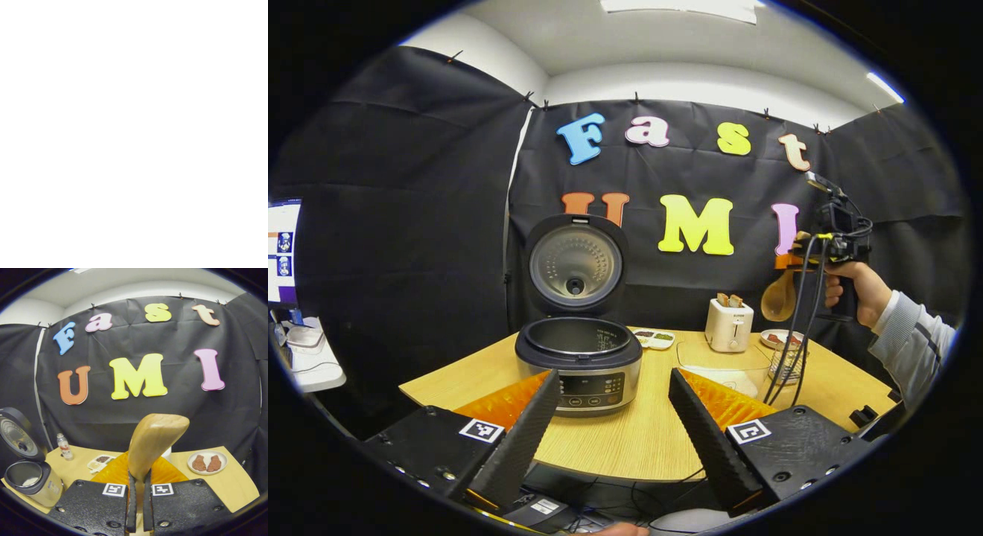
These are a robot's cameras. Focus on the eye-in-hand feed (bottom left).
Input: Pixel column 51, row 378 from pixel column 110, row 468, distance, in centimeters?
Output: 103.6cm
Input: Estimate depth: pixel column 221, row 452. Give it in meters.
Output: 0.490m
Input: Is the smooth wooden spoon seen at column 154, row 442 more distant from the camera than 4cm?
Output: yep
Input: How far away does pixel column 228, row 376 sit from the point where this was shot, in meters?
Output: 0.579m
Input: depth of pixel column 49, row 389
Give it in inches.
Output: 32.3in
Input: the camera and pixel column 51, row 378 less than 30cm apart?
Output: nope
